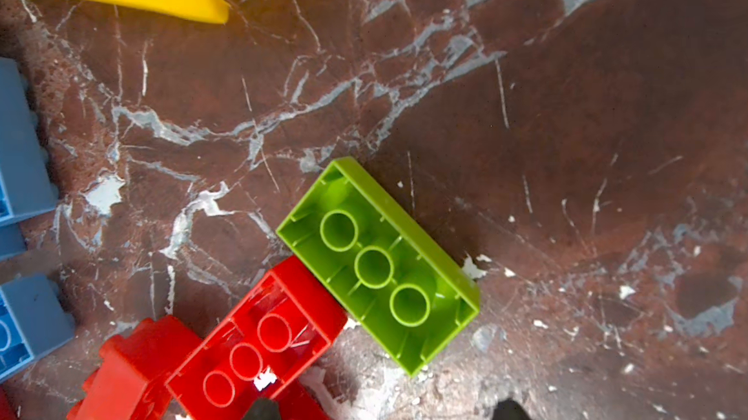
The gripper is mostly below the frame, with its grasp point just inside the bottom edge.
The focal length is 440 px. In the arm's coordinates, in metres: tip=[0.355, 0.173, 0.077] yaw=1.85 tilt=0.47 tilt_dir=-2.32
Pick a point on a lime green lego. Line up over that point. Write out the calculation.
Lime green lego: pixel (376, 259)
Going straight down, the gripper lands at: (421, 323)
Error right in the picture ≈ -0.017 m
Error up in the picture ≈ 0.018 m
Picture right, in the arm's axes = (cos(yaw), sin(yaw)) = (cos(1.85), sin(1.85)) = (-0.276, 0.961)
Picture up, in the arm's axes = (-sin(yaw), cos(yaw)) = (-0.961, -0.276)
Move = error right × picture right + error up × picture up = -0.017 × (-0.276, 0.961) + 0.018 × (-0.961, -0.276) = (-0.013, -0.021) m
Goal = tip + move = (0.355, 0.173) + (-0.013, -0.021) = (0.342, 0.152) m
Length of the move = √((-0.013)² + (-0.021)²) = 0.025 m
Already lined up (within 0.02 m)? 0.025 ≥ 0.02, so no
